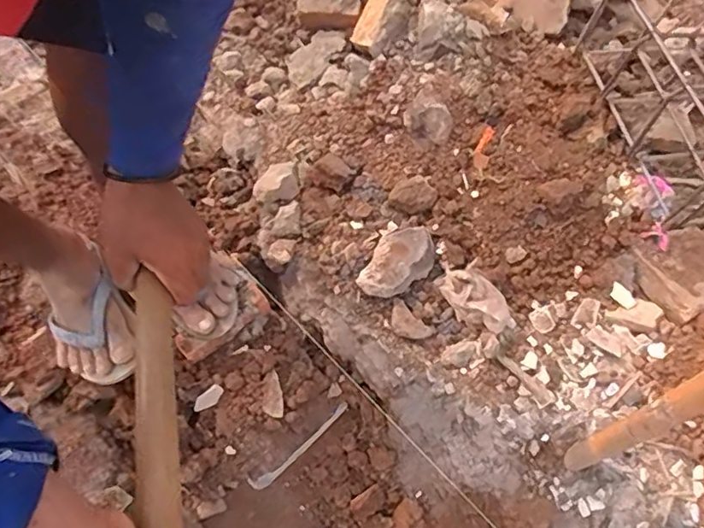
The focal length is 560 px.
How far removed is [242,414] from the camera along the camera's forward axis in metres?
0.912

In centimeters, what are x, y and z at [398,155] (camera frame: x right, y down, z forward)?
(8.4, -19.3, 100.0)

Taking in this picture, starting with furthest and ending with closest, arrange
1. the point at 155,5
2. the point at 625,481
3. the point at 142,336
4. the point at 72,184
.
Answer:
1. the point at 72,184
2. the point at 625,481
3. the point at 142,336
4. the point at 155,5

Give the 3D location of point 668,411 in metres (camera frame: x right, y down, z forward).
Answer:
(0.332, 0.155, 0.566)

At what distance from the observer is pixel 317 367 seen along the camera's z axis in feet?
3.296

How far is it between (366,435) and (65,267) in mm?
554

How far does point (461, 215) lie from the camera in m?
0.941

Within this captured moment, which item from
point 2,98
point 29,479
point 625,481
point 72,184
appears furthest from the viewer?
point 2,98

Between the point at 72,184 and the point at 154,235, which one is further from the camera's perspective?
the point at 72,184

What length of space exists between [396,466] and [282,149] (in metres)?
0.617

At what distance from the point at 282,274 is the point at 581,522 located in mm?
633

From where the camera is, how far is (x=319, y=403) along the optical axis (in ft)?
3.161

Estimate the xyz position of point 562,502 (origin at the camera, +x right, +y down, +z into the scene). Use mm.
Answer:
(324, 368, 843)

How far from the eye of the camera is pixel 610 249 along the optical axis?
893 mm

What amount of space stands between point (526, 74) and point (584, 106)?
0.453 ft

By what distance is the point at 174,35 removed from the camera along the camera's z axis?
440 millimetres

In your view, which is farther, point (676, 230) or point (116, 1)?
point (676, 230)

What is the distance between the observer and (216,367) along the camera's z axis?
3.059ft

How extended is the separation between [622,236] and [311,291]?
1.731 feet

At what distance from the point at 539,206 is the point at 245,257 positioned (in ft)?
1.733

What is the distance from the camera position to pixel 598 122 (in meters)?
0.938

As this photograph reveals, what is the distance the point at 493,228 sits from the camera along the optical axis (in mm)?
917

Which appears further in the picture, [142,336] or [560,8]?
[560,8]
